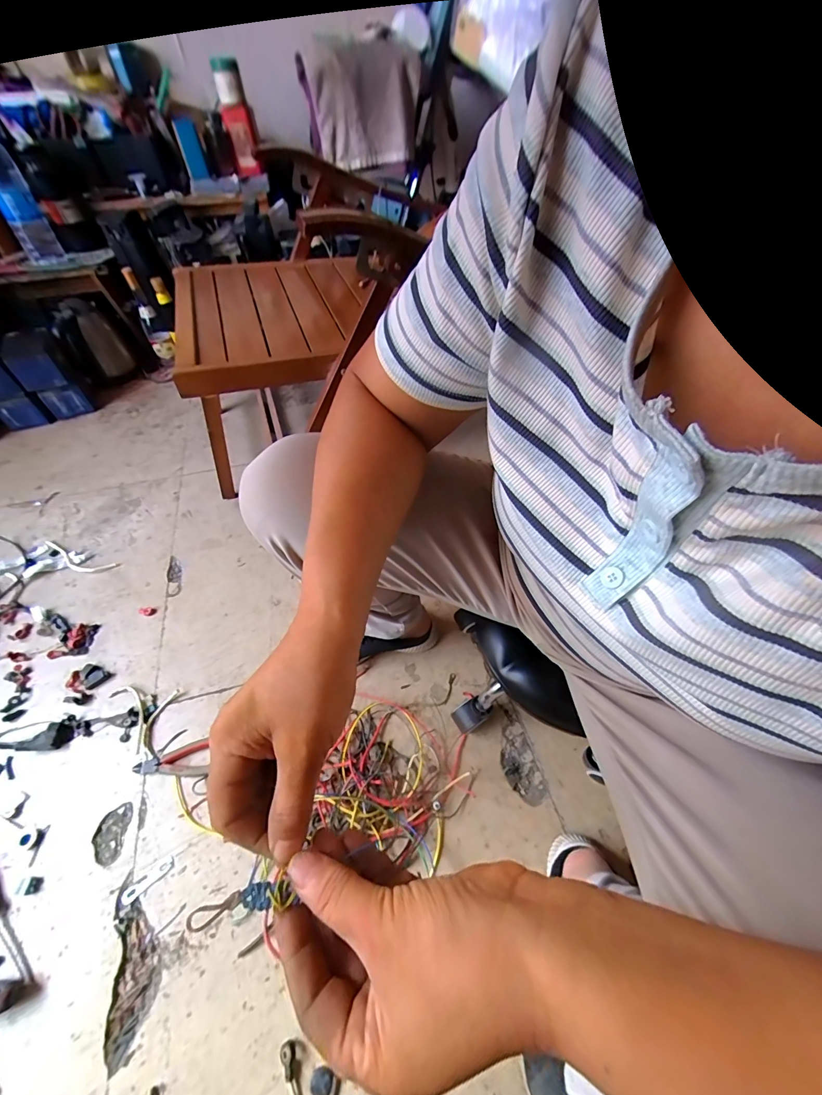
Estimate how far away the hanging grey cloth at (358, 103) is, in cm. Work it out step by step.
Opposite edges: (358, 35), (358, 171)
Real size ≈ 42.4 cm
Size in pixels = 171 - 35 = 136 px
Focal length ≈ 380 px
Distance from the camera = focal length × real size / size in pixels = 380 × 42.4 / 136 = 118.5 cm
